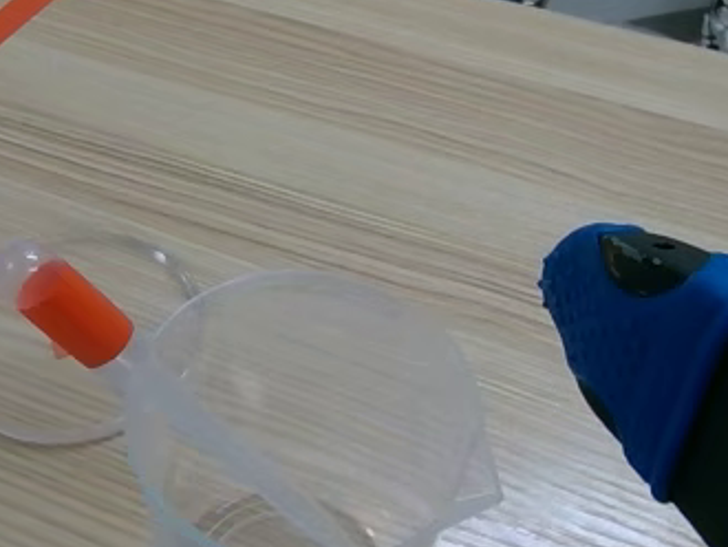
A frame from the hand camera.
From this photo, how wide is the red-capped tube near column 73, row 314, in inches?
Probably around 0.5 in.
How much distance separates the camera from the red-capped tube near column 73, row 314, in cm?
About 16.2 cm.
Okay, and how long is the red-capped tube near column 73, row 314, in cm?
I'd say 2.3 cm.
